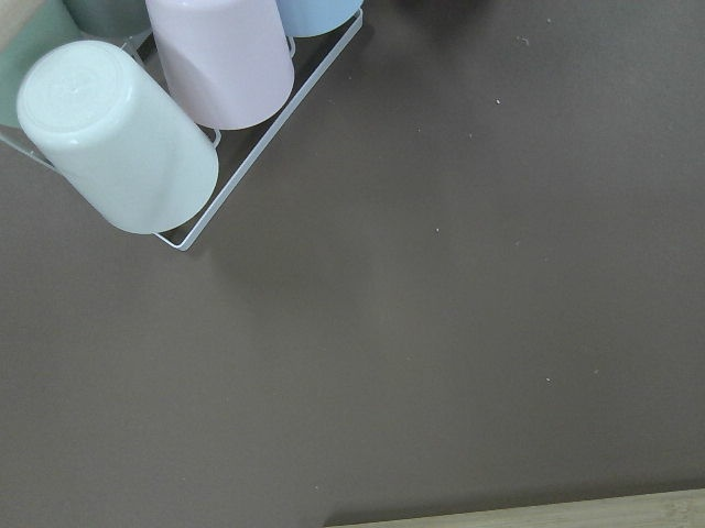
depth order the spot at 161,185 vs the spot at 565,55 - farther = spot at 565,55
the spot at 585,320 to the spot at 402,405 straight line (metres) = 0.147
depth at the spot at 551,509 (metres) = 0.350
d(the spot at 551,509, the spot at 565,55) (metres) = 0.335
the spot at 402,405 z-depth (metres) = 0.364
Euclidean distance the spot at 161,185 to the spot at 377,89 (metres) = 0.198
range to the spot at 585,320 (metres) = 0.373
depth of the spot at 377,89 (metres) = 0.390
